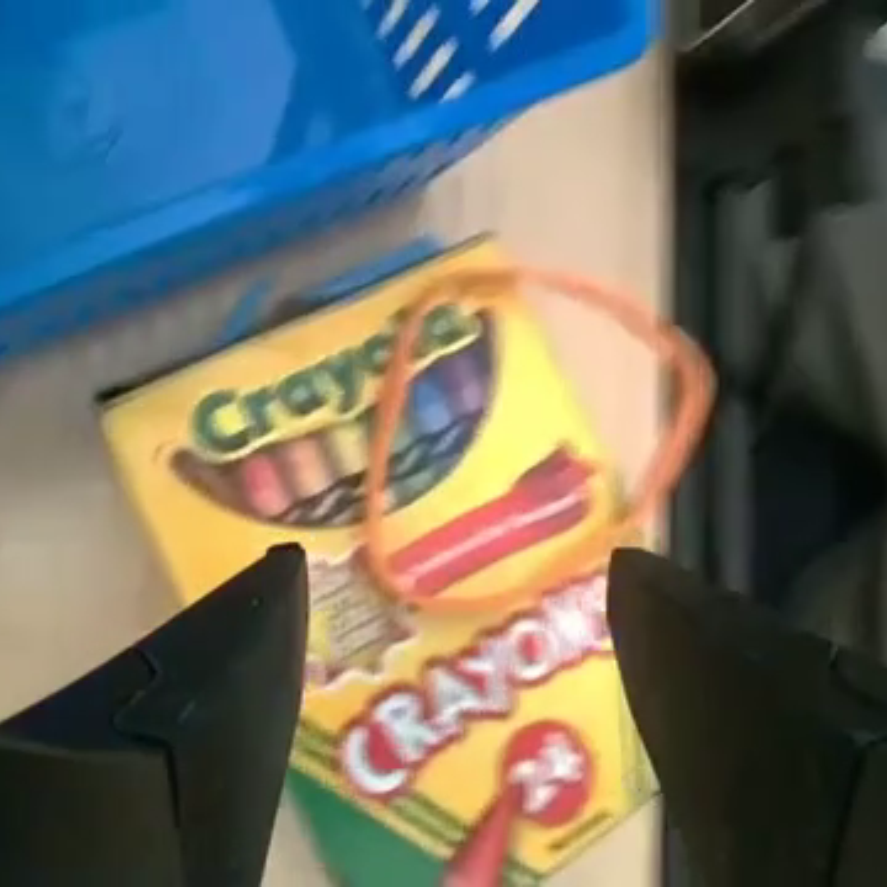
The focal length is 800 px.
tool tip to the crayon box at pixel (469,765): 0.03 meters.
